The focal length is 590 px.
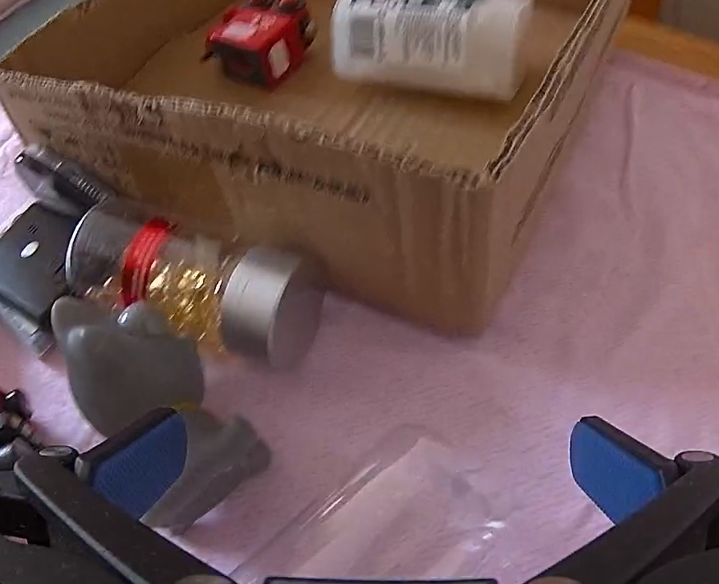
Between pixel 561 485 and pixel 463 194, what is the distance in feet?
0.32

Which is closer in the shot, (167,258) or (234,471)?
(234,471)

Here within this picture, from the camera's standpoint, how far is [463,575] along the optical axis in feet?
0.54

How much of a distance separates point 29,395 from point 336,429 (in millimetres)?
130

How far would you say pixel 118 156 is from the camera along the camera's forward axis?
0.749 ft

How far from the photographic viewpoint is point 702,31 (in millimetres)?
1046

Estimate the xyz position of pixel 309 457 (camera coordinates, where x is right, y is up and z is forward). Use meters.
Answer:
(-0.017, -0.055, 0.192)

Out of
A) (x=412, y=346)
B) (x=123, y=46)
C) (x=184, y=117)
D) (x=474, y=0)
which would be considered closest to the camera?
(x=184, y=117)

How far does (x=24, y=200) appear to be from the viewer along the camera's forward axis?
0.29 metres

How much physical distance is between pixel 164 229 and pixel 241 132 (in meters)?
0.05

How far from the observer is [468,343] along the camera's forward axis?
21.1 cm

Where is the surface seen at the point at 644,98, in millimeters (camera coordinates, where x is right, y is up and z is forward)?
(155, 106, 288)

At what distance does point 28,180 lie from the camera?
0.26 meters

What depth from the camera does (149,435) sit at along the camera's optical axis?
0.368ft

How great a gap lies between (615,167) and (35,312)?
0.865 ft

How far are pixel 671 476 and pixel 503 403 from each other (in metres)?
0.11

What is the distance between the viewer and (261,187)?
0.638 ft

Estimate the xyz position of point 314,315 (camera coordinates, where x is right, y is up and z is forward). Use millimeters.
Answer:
(-16, -8, 214)

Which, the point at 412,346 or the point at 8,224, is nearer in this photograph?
the point at 412,346

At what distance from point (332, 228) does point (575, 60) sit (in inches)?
4.14

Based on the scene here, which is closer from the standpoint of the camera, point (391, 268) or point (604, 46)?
point (391, 268)

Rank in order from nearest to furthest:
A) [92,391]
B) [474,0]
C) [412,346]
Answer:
[92,391] < [412,346] < [474,0]

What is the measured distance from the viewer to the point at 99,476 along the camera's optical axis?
0.10m
